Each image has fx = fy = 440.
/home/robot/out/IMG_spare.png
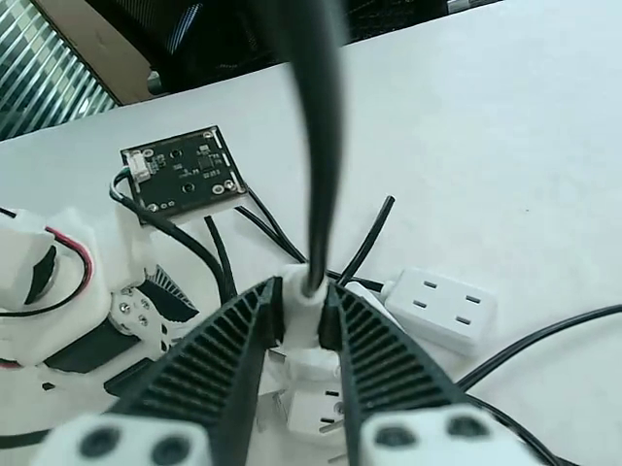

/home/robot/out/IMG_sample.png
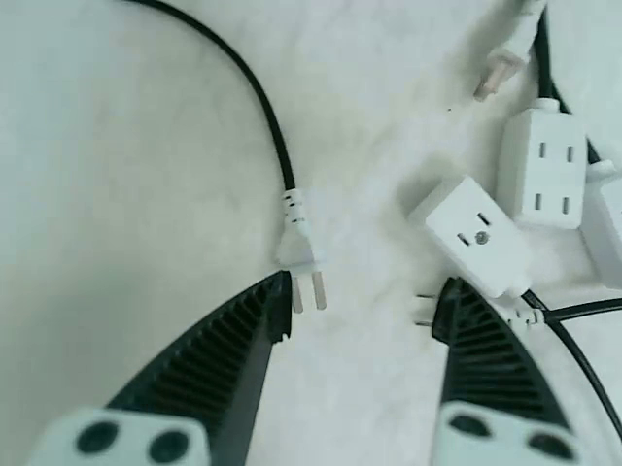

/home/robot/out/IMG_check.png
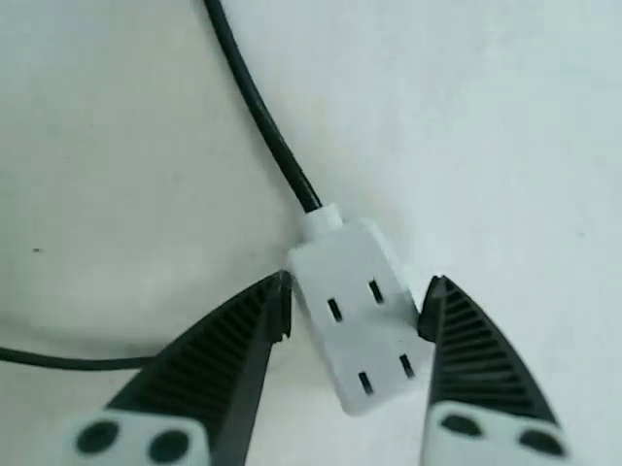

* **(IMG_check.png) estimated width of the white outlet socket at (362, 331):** 3.1 cm
